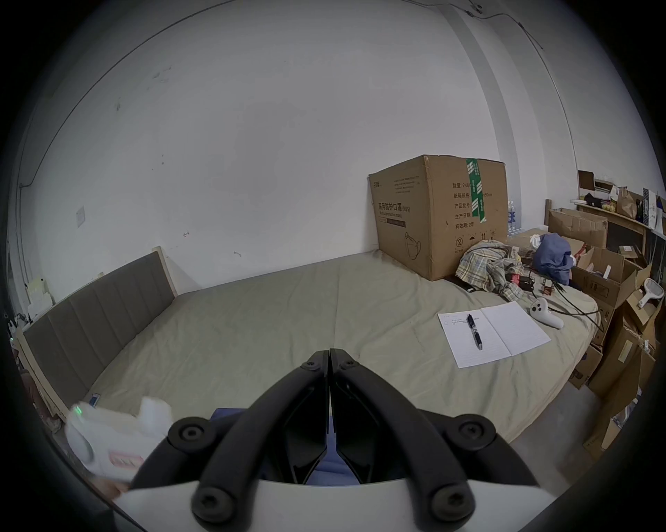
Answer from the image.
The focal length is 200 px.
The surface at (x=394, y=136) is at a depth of 1070 mm.
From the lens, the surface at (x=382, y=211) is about 1086 mm away.
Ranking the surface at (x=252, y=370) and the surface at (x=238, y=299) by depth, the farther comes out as the surface at (x=238, y=299).
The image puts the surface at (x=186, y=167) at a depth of 932 mm.
